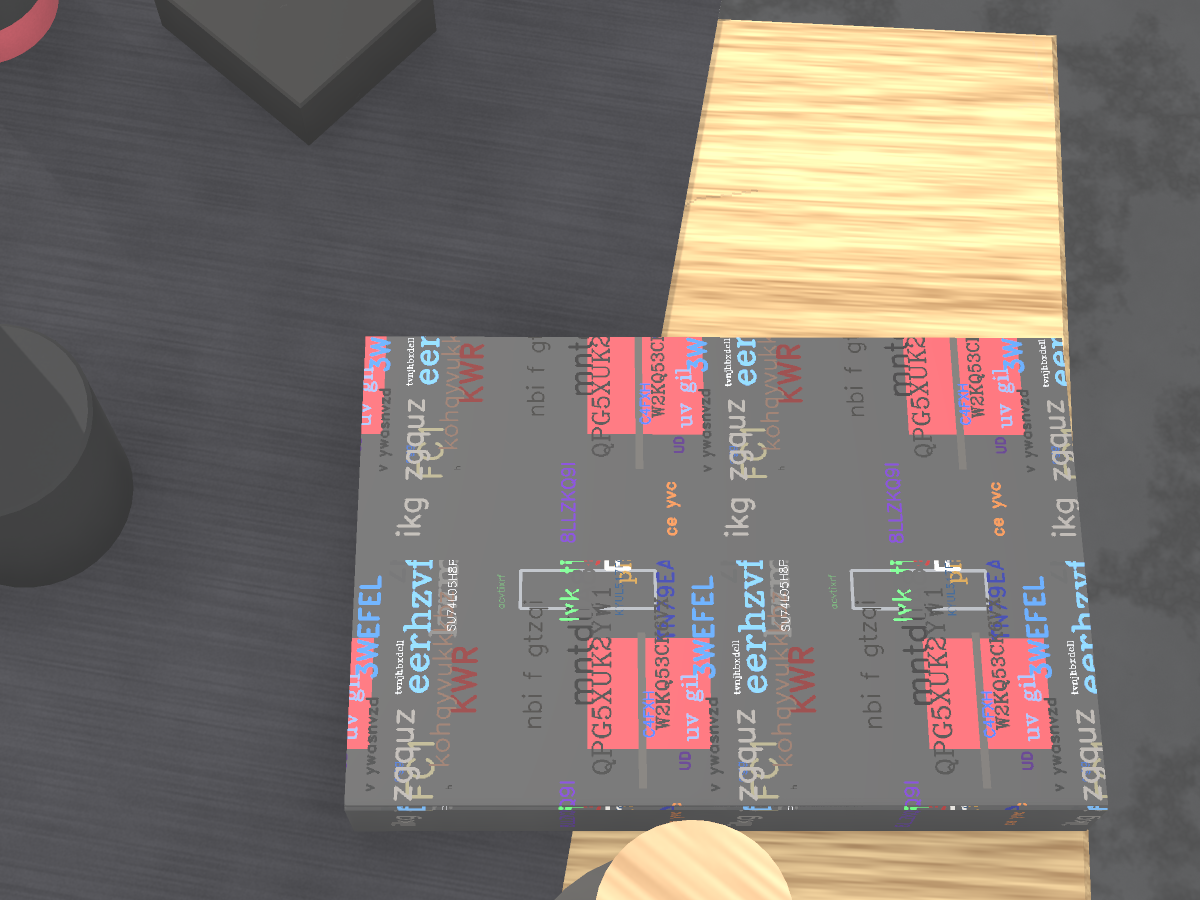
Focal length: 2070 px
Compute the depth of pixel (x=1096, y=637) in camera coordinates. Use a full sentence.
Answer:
The depth of pixel (x=1096, y=637) is 1.332 m.
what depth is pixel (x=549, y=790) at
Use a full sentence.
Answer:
From the viewpoint of this photo, pixel (x=549, y=790) is 0.525 m away.
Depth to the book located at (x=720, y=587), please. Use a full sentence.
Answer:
Seen from the camera, the book located at (x=720, y=587) lies at a depth of 0.547 m.
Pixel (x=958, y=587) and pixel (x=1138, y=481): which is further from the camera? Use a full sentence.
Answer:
Comparing pixel (x=958, y=587) with pixel (x=1138, y=481), the object at greater depth is pixel (x=1138, y=481).
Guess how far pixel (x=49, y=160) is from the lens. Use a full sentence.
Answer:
In camera coordinates, pixel (x=49, y=160) has a depth of 0.624 m.
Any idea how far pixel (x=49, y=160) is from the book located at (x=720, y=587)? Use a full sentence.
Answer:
The real-world distance between pixel (x=49, y=160) and the book located at (x=720, y=587) is approximately 0.245 m.
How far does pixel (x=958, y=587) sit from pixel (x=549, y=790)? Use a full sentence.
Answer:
Pixel (x=549, y=790) and pixel (x=958, y=587) are 0.120 m apart.
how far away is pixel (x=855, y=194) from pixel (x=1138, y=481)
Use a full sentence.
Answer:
Going straight from pixel (x=1138, y=481) to pixel (x=855, y=194) covers 0.808 m.
